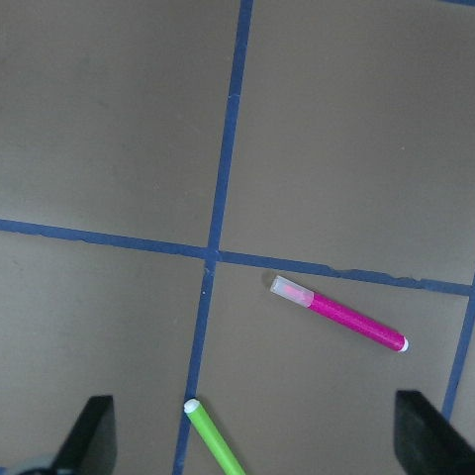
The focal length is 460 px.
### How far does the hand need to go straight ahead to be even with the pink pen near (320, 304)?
It's 23.7 cm.

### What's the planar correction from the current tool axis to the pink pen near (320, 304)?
Move 7.6 cm to the right and 2.6 cm down.

